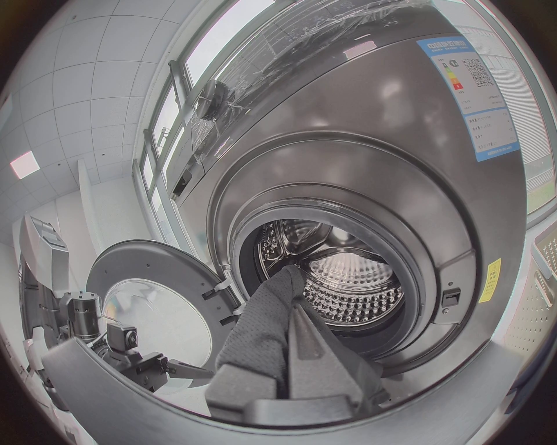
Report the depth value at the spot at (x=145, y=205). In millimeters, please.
Somewhere near 2798 millimeters.
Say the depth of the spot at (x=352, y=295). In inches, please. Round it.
Somewhere near 18 inches.
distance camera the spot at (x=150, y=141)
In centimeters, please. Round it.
That's 209 centimeters.
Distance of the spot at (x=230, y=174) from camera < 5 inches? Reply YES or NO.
NO
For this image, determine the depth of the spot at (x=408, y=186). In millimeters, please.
100 millimeters from the camera.
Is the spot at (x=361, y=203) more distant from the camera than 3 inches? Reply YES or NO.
YES
